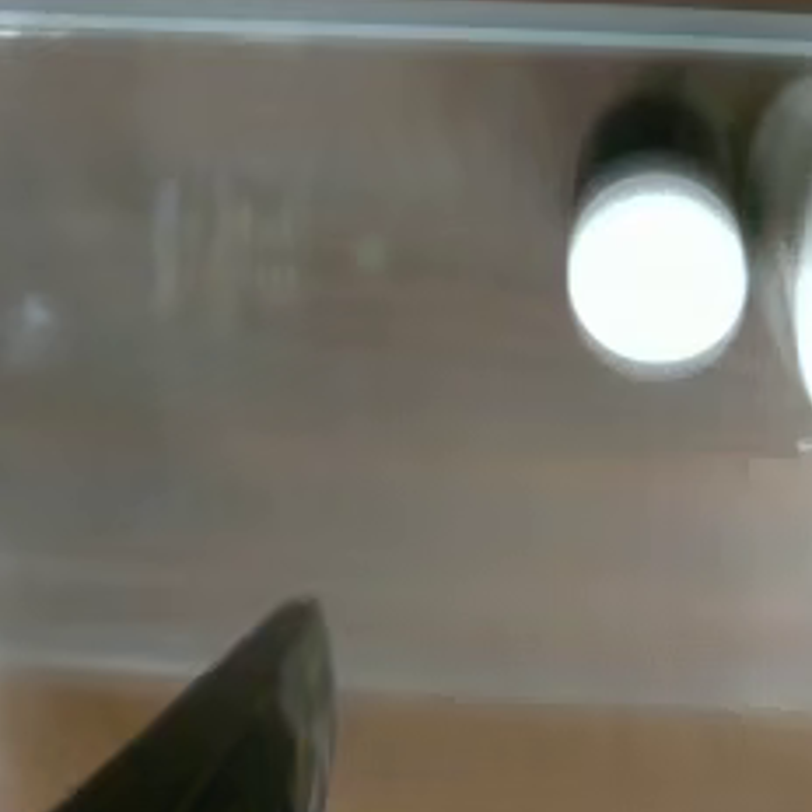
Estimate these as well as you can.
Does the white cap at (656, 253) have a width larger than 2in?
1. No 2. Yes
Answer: 1
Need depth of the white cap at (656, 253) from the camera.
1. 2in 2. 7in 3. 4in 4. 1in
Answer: 2
